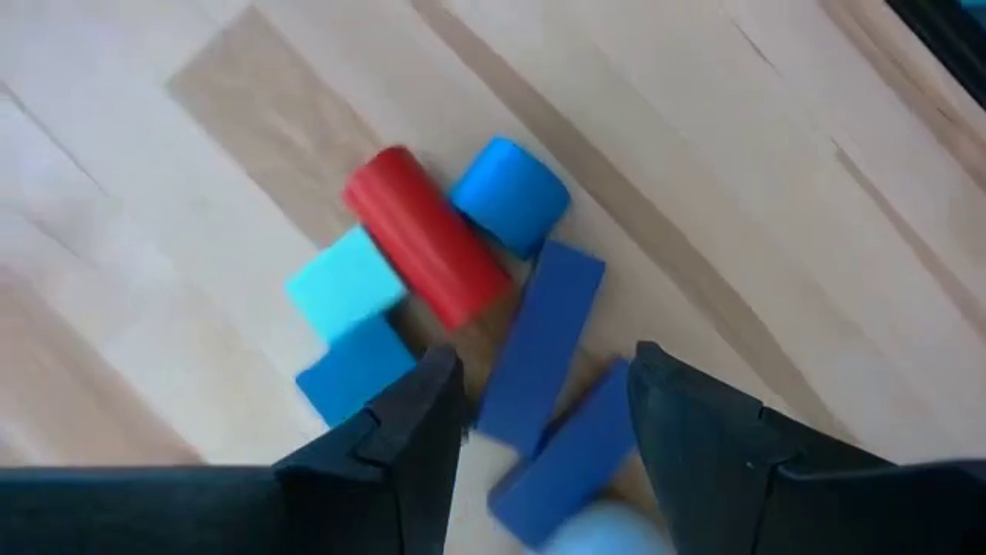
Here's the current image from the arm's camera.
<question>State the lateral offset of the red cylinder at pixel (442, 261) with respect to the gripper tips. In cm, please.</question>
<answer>The horizontal offset in the image from the tool tip to the red cylinder at pixel (442, 261) is 2.8 cm left.</answer>
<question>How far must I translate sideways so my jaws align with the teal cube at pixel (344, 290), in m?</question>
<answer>The off-center distance of the teal cube at pixel (344, 290) from the gripper centerline is 0.063 m left.</answer>
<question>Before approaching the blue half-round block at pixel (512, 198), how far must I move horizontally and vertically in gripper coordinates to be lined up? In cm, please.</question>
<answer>The sideways and vertical offset from the gripper's axis to the blue half-round block at pixel (512, 198) is 0.6 cm left and 2.4 cm up.</answer>
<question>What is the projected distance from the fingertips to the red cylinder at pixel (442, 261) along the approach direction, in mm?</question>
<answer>The forward offset of the red cylinder at pixel (442, 261) from the gripper's fingertips along the gripper's pointing direction is 58 mm.</answer>
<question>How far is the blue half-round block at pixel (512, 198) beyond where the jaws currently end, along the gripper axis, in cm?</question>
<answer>Along the gripper's pointing direction, the blue half-round block at pixel (512, 198) lies ahead of the fingertips by 7.4 cm.</answer>
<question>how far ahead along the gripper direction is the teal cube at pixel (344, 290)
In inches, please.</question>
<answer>The remaining forward travel before the fingers are even with the teal cube at pixel (344, 290) is 2.5 in.</answer>
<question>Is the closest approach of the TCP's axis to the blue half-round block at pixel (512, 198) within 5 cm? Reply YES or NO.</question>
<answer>YES</answer>
